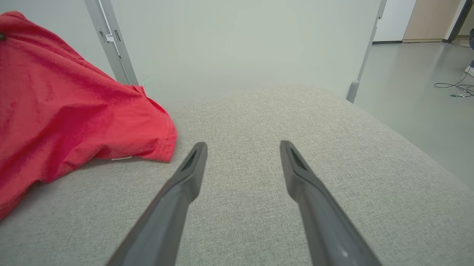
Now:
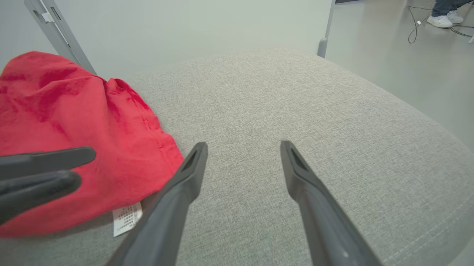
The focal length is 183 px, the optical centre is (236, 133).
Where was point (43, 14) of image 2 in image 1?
[107, 35]
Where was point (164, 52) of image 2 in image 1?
[202, 79]
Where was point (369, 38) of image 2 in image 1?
[401, 82]
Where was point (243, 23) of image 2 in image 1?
[278, 61]
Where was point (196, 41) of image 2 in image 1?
[233, 72]
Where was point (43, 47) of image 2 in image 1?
[101, 62]
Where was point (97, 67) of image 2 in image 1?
[142, 85]
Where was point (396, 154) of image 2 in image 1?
[426, 223]
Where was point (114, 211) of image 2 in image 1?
hidden
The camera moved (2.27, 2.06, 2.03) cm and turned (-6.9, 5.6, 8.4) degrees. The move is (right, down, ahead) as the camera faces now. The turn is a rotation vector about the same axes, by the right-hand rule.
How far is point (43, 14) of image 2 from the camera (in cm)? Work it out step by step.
Same point in image 1: (107, 35)
Lens distortion: too large to triangulate
Depth: about 49.7 cm
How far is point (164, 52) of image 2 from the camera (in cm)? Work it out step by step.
Same point in image 1: (202, 79)
Lens distortion: small
With the camera's turn undone = (202, 79) rotated by (6.9, -5.6, -8.4) degrees = (171, 60)
Disparity in y = 60 - 52 = 8 px, too small to triangulate
Depth: about 67.1 cm
